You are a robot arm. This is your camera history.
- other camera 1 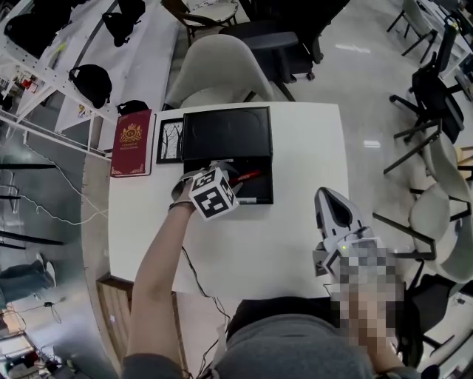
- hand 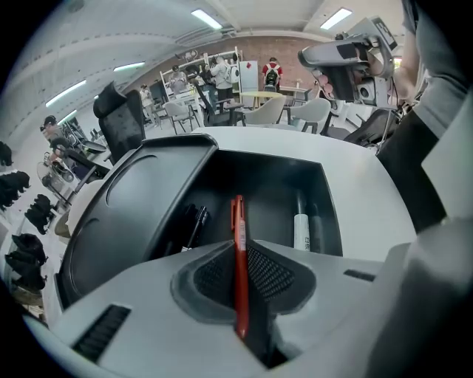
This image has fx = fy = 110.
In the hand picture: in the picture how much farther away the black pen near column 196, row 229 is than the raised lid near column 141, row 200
I'd say 3.1 cm.
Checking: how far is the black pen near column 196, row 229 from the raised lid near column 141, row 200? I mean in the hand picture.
Just about 6.1 cm.
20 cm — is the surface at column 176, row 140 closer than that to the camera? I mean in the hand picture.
Yes
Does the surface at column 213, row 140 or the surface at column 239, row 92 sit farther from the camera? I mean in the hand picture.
I'd go with the surface at column 239, row 92.
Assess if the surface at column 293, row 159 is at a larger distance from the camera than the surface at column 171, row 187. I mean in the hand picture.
Yes
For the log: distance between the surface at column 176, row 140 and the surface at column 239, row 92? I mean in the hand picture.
About 399.3 cm apart.
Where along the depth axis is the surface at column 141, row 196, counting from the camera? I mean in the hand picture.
8.2 cm from the camera.
